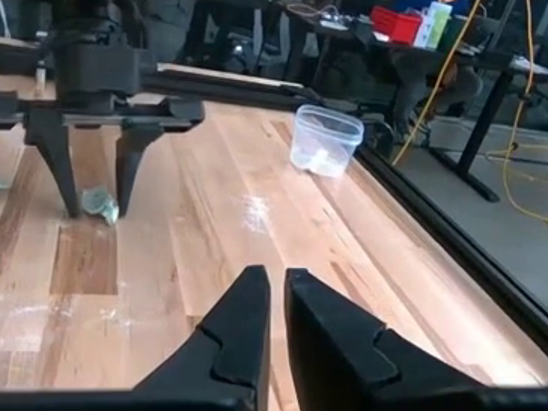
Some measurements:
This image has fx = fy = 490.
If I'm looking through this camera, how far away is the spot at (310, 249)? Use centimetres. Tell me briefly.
Looking through the camera, the spot at (310, 249) is about 44.1 centimetres away.
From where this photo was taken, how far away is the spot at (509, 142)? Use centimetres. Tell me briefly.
The spot at (509, 142) sits 430.2 centimetres from the camera.
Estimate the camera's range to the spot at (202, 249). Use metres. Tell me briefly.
The spot at (202, 249) sits 0.398 metres from the camera.
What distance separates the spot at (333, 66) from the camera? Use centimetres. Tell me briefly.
Along the camera's viewing axis, the spot at (333, 66) is 311.2 centimetres out.
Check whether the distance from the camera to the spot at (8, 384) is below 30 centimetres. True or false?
true
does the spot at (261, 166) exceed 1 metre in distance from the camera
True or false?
false
